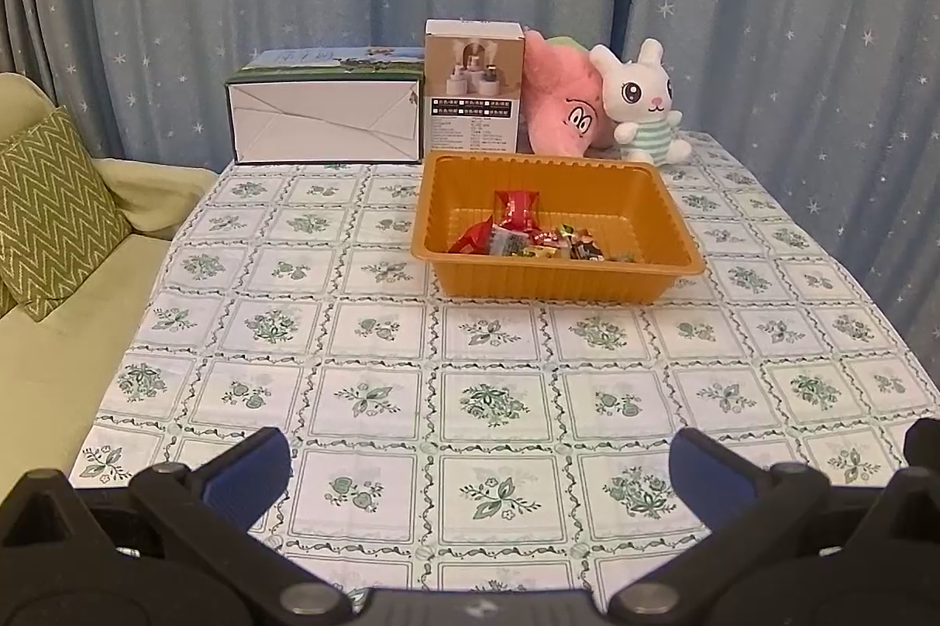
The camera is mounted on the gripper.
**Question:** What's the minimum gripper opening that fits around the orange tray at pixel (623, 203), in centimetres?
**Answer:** around 27.0 centimetres

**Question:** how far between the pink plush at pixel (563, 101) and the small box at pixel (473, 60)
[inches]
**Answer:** around 5.6 inches

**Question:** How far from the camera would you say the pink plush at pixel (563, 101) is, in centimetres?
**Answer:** around 77.2 centimetres

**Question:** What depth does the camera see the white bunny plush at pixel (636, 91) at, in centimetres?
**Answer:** around 73.5 centimetres

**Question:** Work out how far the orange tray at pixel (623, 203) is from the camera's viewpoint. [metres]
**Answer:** around 0.672 metres

